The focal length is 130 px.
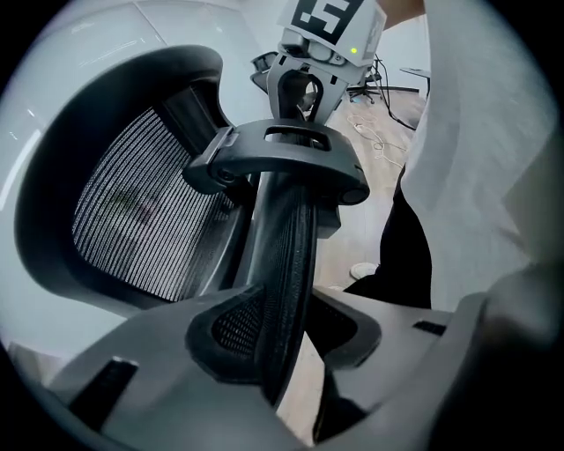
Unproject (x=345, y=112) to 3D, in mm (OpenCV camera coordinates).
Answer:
(944, -1702, 1565)

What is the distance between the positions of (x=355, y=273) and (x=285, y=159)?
81.5 centimetres

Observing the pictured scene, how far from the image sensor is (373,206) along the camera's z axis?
0.86 m

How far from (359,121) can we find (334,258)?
1804 mm

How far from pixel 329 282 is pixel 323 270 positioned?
3.07 inches

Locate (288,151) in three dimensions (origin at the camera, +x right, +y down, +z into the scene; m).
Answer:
(0.004, -0.058, 0.099)

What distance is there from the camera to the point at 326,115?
5.64 inches

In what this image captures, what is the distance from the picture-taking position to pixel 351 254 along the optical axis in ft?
2.55

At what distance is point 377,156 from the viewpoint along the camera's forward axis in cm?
102.6

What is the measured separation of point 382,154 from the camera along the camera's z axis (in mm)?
1017

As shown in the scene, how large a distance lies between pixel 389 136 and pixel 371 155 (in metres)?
0.46

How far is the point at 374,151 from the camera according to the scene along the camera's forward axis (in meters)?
1.06

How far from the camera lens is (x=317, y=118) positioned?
148 mm

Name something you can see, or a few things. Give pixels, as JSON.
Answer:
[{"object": "headrest", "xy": [132, 220]}]

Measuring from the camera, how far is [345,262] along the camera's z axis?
0.77 metres

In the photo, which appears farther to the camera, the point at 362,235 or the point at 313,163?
the point at 362,235

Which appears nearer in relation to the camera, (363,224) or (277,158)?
(277,158)
